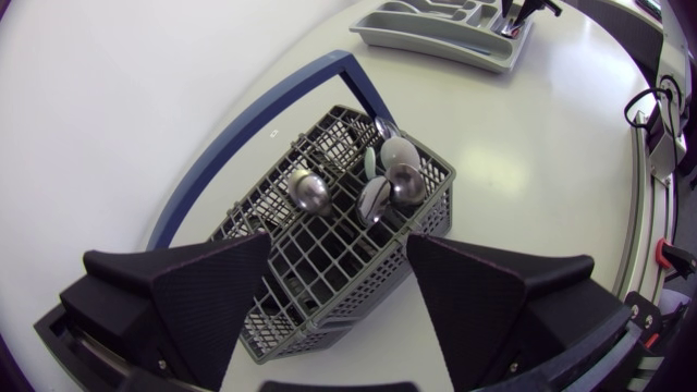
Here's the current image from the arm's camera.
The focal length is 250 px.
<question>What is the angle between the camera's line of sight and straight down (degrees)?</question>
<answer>about 35 deg</answer>
